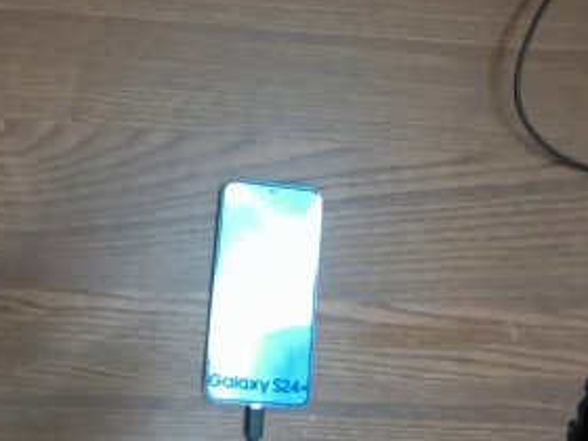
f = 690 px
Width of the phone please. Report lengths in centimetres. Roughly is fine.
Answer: Just about 8 cm.
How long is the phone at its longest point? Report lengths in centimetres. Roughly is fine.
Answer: It measures roughly 16 cm.
